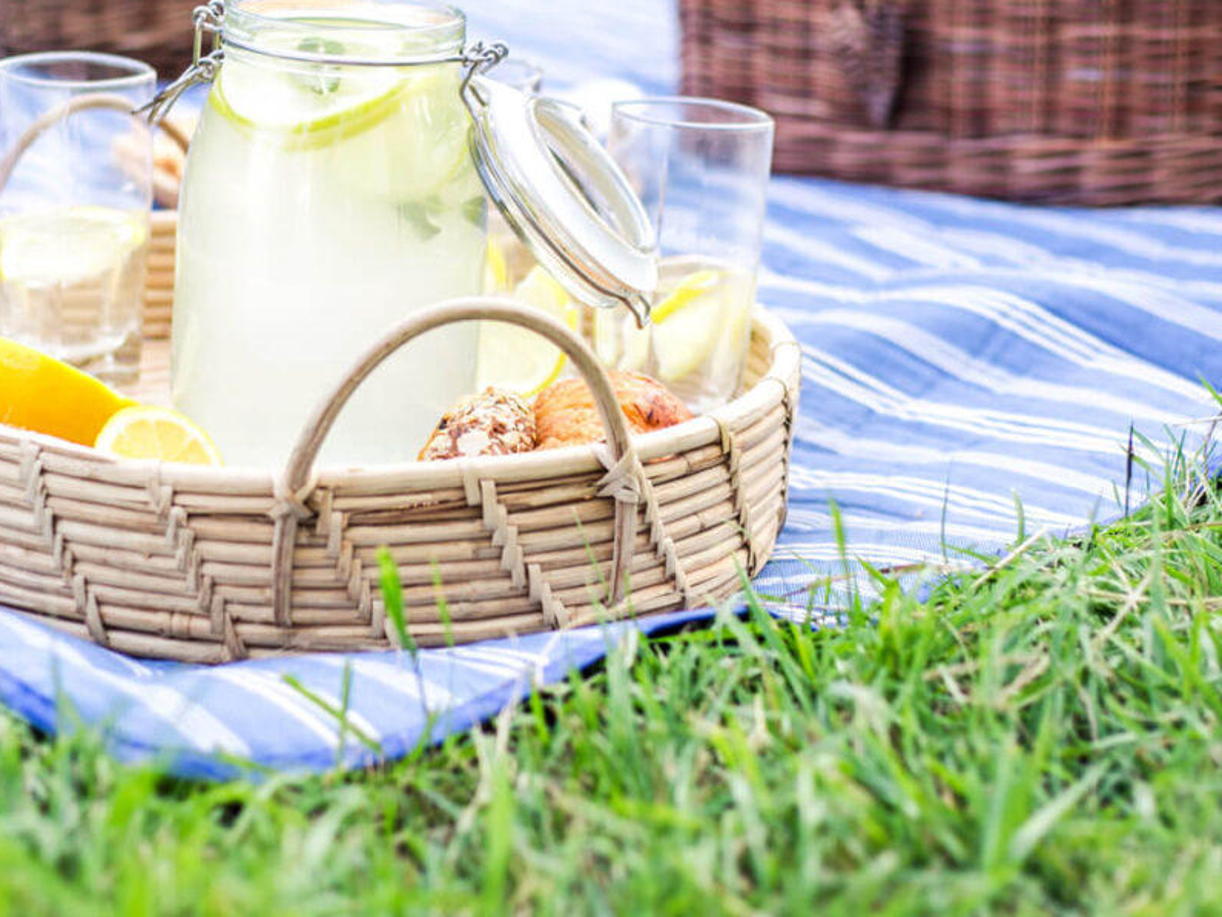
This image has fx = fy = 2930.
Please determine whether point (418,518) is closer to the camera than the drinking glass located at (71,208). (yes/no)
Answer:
yes
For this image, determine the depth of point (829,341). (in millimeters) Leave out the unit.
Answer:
1382
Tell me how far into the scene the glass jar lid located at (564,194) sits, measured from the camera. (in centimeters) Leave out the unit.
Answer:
105.9
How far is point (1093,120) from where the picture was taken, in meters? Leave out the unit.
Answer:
1.597
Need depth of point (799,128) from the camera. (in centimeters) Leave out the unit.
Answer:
169.2
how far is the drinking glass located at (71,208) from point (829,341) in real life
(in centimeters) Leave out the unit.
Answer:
36.8
